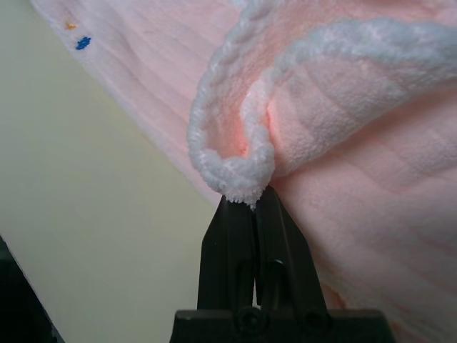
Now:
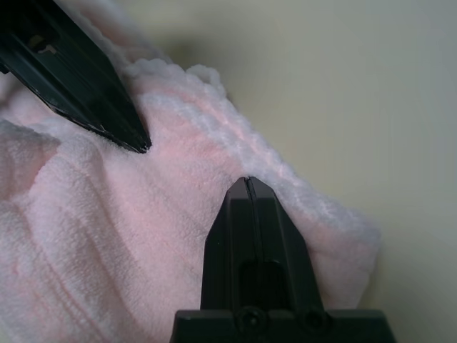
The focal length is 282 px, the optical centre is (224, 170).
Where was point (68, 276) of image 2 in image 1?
hidden
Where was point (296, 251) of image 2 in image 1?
on the gripper
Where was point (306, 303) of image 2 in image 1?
on the gripper
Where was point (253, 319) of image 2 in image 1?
on the gripper
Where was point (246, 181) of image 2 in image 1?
moved
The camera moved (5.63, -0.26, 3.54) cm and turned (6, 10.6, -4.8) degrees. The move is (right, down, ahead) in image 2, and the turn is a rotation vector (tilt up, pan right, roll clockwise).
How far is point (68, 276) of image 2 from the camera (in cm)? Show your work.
Same point in image 1: hidden, so can't triangulate
Depth ≈ 11.5 cm
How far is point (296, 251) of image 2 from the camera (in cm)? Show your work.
Same point in image 1: it moves with the camera, so can't triangulate
Depth ≈ 8.9 cm
